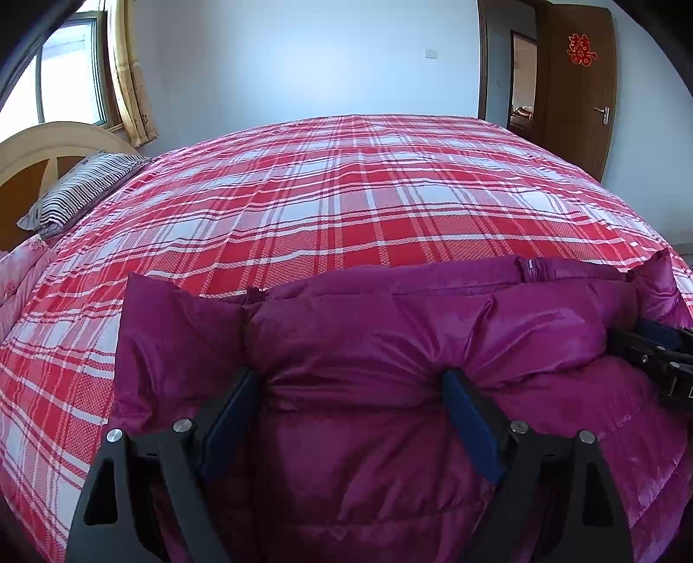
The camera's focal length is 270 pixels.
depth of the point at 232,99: 143.0 cm
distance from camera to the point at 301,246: 24.6 cm
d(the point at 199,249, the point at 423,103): 211.7 cm
